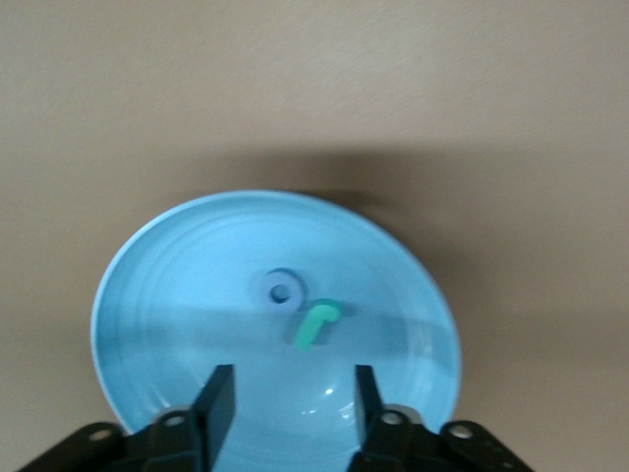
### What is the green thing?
It is a small, short green piece with a bent end, though its exact use isn't clear.

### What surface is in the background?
A plain beige or tan surface.

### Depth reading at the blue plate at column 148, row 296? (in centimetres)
20.9 centimetres

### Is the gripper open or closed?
It's open.

